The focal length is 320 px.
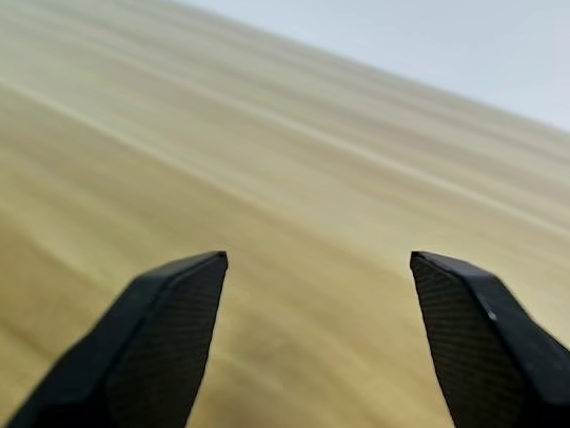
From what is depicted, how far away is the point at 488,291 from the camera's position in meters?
0.064

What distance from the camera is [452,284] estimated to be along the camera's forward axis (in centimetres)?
7.1

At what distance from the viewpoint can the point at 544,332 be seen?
0.057m

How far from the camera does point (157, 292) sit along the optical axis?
0.065 meters

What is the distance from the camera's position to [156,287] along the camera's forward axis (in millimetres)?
66

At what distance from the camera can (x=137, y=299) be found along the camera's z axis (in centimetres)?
6.4

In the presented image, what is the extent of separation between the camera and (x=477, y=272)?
0.070 m

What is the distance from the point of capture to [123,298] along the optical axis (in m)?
0.064
